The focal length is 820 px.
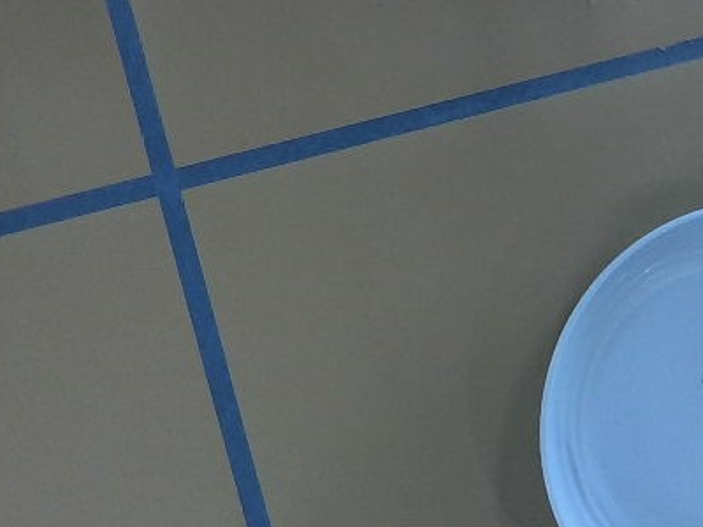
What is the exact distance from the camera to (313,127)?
0.364 meters

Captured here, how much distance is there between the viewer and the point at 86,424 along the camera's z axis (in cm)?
36.7

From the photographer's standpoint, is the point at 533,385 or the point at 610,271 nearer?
the point at 610,271

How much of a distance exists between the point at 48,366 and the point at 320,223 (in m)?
0.131

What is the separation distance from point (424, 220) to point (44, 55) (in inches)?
7.01

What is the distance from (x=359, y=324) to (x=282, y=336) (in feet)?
0.113

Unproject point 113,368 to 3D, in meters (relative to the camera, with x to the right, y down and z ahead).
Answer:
(-0.102, 0.045, 0.366)

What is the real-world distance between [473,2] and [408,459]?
20.9 cm

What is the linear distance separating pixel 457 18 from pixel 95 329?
210 mm

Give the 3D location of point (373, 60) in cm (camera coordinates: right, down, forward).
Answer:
(1.0, -9.1, 36.4)

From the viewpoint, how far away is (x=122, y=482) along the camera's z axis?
0.368 m

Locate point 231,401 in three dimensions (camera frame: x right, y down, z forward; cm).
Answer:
(-5.2, 6.0, 36.8)

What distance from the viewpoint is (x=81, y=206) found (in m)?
0.364

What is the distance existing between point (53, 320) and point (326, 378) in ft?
0.390

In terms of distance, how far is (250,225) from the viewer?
365 millimetres

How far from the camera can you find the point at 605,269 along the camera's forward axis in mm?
349

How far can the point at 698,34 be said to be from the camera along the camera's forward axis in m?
0.366

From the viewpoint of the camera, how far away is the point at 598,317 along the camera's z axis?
0.357 metres

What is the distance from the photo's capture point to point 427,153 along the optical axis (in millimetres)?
366
